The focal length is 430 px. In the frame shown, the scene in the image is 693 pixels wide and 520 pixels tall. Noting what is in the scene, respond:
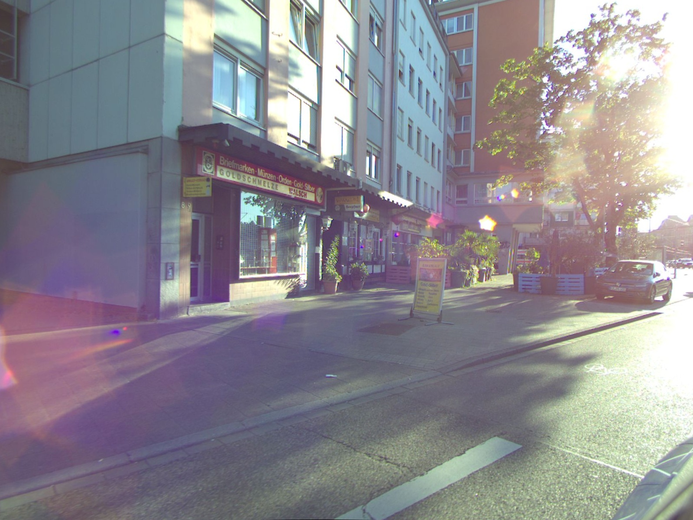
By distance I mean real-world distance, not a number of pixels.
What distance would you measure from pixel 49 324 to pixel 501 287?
56.4 ft

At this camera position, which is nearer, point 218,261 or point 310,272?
point 218,261

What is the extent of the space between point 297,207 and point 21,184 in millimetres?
7611

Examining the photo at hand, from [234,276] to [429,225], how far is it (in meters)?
20.5

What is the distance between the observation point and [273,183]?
11.8 m

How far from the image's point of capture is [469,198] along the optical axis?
36939mm

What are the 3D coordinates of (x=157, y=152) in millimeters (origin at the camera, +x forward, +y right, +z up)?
(8553, -3873, 2119)

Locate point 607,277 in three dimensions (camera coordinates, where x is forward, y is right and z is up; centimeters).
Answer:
(1612, 939, -61)

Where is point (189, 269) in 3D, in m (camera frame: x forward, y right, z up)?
(10.14, -3.79, -0.21)

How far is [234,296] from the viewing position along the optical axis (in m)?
10.7

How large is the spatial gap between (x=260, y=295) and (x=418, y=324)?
15.4 feet

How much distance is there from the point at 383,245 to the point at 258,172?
34.4 ft

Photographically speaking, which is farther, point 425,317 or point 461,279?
point 461,279

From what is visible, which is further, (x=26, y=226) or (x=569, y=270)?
(x=569, y=270)

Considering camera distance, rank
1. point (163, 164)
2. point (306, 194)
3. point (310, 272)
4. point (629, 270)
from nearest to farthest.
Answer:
point (163, 164) < point (306, 194) < point (310, 272) < point (629, 270)

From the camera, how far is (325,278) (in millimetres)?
14802

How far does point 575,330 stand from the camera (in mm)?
8967

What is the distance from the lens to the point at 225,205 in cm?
1056

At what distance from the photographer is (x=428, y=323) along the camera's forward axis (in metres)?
9.24

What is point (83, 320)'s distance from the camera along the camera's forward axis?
7.86m

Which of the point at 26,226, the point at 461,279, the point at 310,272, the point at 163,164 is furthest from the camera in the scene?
the point at 461,279

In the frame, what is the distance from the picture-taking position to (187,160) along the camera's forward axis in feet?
29.6

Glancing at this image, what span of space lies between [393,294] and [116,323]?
9.46m
